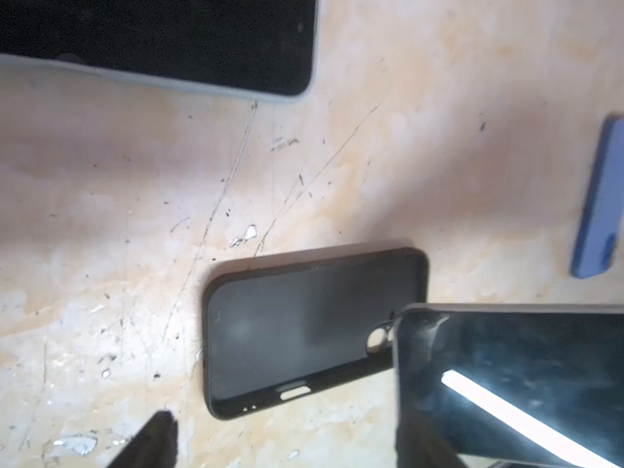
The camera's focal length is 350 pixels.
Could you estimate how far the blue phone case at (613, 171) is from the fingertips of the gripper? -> I estimate 40.6 centimetres.
